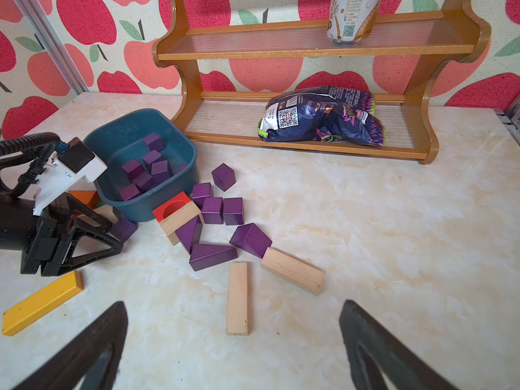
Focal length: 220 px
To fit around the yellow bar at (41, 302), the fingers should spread 3.3 cm.
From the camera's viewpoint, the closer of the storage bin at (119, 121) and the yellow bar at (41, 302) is the yellow bar.
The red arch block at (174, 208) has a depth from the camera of 35.7 cm.
